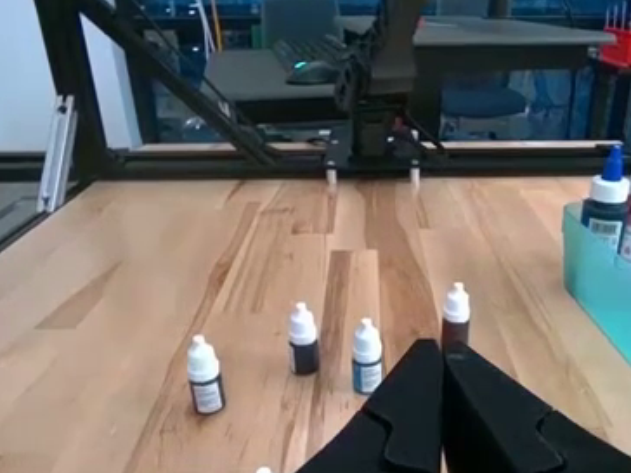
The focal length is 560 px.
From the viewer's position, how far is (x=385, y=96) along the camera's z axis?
0.70 metres

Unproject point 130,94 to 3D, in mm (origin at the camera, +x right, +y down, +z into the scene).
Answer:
(-923, -719, 3033)

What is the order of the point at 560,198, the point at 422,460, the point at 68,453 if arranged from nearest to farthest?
the point at 422,460, the point at 68,453, the point at 560,198

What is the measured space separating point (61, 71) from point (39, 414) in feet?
1.65

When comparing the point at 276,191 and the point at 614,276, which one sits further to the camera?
the point at 276,191

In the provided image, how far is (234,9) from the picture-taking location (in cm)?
354.0

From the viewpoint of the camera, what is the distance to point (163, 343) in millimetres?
412

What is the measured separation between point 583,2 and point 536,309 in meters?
3.25

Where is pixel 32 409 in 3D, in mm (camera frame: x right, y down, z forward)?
(-169, 105, 355)

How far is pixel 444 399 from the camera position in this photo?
0.08 metres

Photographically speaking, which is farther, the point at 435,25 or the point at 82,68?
the point at 435,25

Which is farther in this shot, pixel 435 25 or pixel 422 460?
pixel 435 25

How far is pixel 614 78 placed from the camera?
2.14 meters

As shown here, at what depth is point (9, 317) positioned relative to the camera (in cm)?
45.9

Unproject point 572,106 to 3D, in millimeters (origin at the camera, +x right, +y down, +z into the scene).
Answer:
(1407, -713, 2936)

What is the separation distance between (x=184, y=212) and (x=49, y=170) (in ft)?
0.56

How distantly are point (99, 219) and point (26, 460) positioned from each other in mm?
370

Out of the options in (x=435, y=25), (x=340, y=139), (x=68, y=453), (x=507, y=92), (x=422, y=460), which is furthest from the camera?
(x=507, y=92)

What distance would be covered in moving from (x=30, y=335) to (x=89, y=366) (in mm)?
72

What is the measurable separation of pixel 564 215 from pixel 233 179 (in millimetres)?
453

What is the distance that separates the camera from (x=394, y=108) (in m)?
0.71

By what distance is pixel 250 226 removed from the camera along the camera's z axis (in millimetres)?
612

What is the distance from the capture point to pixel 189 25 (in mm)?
3585
